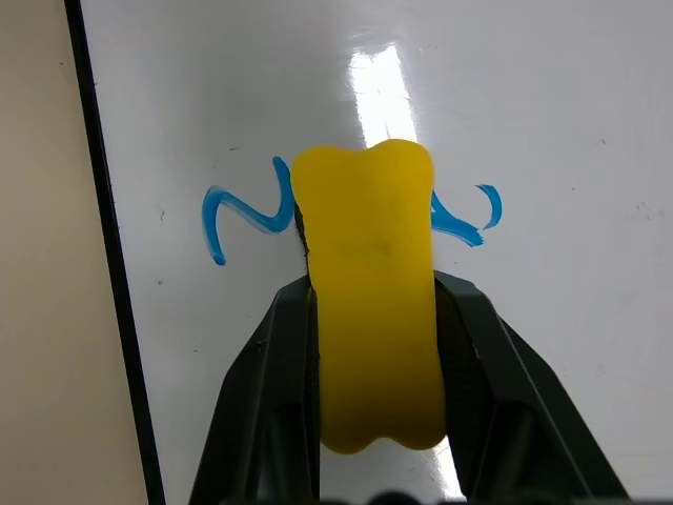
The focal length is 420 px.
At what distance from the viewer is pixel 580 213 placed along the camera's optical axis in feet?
0.418

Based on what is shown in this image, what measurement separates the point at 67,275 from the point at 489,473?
12.7 centimetres

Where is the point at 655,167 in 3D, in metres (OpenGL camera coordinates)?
(0.101, 0.026, -0.128)

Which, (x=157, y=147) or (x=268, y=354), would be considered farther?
(x=157, y=147)

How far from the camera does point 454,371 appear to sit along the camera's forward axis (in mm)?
74

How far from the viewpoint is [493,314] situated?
0.243 feet

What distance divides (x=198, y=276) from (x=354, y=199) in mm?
62

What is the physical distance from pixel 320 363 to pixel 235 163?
73 mm

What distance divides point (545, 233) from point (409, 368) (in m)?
0.075

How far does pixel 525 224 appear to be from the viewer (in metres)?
0.127

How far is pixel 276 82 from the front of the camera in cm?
12.8

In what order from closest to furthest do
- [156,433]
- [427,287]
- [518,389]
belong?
[518,389], [427,287], [156,433]

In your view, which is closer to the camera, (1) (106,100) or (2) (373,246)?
(2) (373,246)

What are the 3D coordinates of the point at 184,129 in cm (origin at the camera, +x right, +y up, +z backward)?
(-4.6, 3.8, -12.8)

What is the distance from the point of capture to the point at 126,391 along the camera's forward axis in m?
0.127

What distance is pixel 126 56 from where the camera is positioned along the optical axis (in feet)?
0.425

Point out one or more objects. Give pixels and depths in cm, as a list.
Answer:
- yellow eraser (370,327): 8.2 cm

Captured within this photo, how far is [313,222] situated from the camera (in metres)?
0.089
